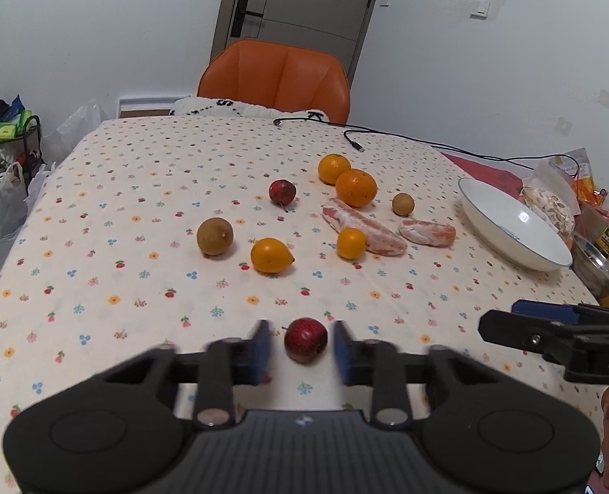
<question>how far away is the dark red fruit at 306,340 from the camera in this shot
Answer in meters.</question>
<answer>0.154 m.</answer>
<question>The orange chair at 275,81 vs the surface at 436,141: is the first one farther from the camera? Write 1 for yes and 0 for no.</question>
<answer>0</answer>
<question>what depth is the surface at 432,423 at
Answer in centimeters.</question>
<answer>5.4 cm.</answer>
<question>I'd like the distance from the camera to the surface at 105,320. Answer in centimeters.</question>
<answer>14.9 cm.</answer>
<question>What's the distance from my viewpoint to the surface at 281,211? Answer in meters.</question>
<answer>0.285 m.</answer>
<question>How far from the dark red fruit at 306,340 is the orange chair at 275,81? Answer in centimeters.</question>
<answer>96.3 cm.</answer>
